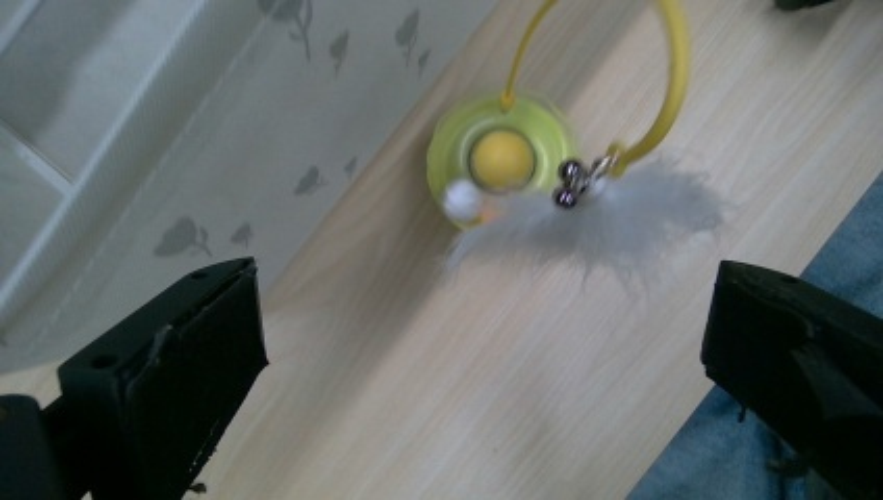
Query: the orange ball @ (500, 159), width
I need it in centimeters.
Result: 3.6
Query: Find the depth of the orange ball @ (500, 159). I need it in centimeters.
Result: 25.0
